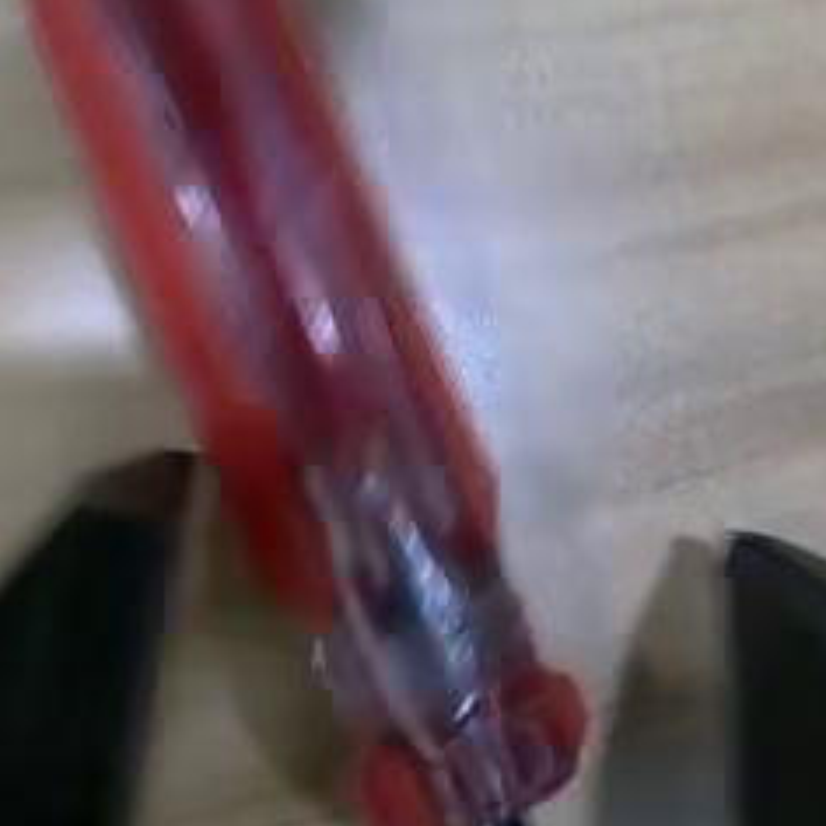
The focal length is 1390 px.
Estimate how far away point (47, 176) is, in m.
0.131
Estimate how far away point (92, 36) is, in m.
0.107
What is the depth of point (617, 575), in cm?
13.5
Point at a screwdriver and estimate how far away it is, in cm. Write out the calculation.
Location: (285, 288)
Edge pixels: (227, 505), (462, 405)
Size in the image = sqrt((462 - 227)^2 + (505 - 405)^2) = 255 px
Actual size: about 2.1 cm
Distance from the camera = focal length * actual size / size in the image = 1390 * 2.1 / 255 = 11.4 cm
